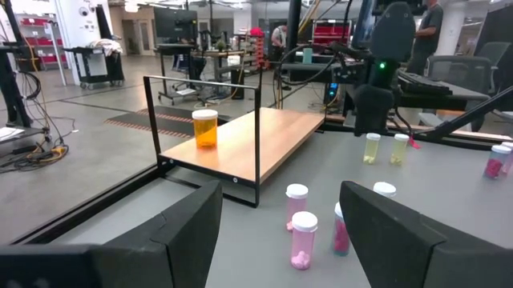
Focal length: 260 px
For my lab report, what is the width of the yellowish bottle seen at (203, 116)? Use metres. Best guess: 0.041 meters.
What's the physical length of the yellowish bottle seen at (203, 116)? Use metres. Approximately 0.073 meters.
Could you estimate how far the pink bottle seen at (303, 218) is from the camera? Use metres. The camera is 0.274 meters from the pink bottle seen at (303, 218).
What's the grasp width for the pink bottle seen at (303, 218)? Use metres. 0.022 meters, roughly.
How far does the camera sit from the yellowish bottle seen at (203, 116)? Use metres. About 0.474 meters.
